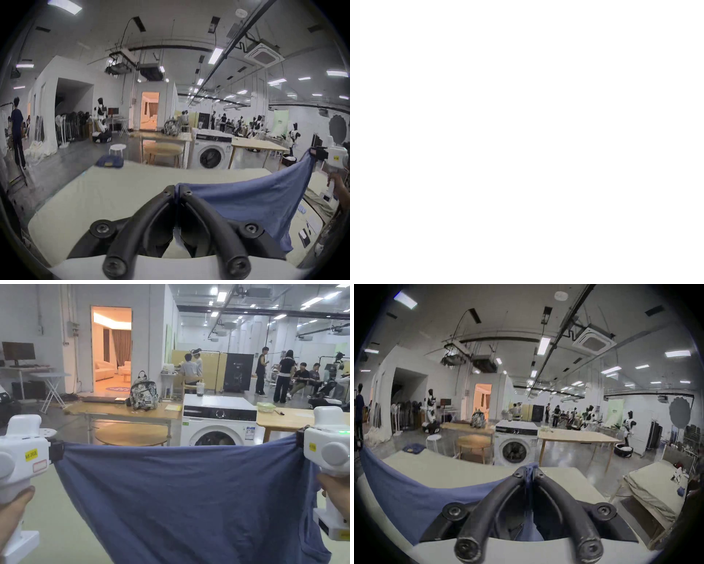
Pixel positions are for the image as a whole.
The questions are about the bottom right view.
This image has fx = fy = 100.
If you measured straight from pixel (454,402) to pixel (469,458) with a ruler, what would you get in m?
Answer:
About 4.78 m, straight-line.
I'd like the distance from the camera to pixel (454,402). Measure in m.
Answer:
Looks like 5.02 m.
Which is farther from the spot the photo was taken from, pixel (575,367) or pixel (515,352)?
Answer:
It's pixel (575,367).
